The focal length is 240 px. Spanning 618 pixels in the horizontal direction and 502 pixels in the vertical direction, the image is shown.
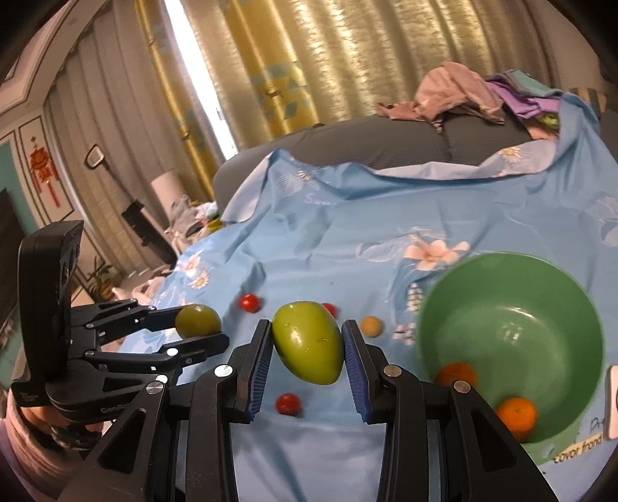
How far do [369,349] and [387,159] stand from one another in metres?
0.585

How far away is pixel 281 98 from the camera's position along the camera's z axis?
87.2 centimetres

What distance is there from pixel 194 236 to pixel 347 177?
1.877ft

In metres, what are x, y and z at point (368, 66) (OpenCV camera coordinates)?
(0.258, -0.842, 0.724)

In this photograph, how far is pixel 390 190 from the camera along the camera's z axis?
57.1 cm

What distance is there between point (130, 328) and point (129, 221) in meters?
1.373

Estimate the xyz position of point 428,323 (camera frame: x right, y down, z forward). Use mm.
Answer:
(114, 55, 199)

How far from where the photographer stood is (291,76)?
828mm

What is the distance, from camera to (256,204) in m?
0.721

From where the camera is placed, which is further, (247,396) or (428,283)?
(428,283)

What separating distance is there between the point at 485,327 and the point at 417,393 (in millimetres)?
229

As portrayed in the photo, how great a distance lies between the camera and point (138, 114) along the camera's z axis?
0.952 m

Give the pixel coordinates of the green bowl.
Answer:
(513, 270)

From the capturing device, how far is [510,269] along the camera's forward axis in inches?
7.75

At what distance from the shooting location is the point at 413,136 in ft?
1.696

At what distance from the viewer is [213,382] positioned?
0.227ft

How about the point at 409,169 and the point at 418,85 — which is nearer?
the point at 409,169

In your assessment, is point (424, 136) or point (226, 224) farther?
point (226, 224)
